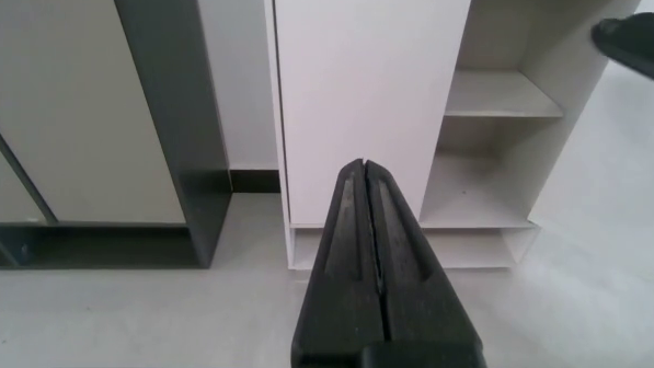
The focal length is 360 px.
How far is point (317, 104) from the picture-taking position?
1.847 feet

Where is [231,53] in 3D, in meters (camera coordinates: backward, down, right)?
(-0.799, -0.289, -0.211)

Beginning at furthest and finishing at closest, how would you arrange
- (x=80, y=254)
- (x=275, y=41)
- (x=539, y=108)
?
(x=80, y=254), (x=539, y=108), (x=275, y=41)

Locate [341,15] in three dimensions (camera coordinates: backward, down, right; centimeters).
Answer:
(-48.6, -22.7, 1.9)

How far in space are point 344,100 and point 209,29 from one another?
402 millimetres

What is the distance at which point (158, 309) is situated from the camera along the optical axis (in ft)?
2.430

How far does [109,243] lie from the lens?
82.5 centimetres

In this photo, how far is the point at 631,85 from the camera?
0.518m

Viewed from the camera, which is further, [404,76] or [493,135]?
[493,135]

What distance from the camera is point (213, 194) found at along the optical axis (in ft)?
2.782

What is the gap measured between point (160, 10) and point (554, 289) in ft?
3.164

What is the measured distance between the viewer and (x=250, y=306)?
753mm

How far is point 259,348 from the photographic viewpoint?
26.91 inches

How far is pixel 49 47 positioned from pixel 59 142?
164 millimetres

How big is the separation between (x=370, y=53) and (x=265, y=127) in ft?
1.484

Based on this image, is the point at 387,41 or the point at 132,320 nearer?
the point at 387,41

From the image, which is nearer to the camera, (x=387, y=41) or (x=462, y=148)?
(x=387, y=41)

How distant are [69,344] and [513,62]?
1.080 m

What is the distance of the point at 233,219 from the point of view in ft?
3.074

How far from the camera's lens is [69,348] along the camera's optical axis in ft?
2.230

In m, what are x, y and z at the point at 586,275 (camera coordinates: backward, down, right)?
(-0.826, 0.216, 0.613)

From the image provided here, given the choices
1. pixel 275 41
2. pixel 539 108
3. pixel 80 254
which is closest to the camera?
pixel 275 41

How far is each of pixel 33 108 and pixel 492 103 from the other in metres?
0.774
